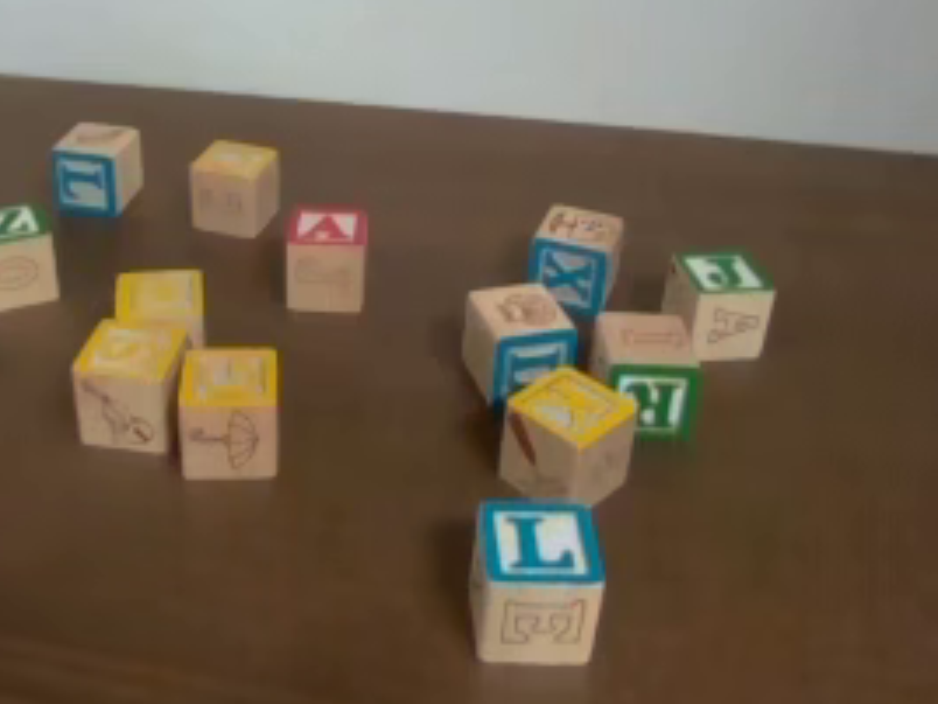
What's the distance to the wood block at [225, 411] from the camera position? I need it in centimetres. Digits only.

35.4

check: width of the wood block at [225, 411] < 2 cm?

no

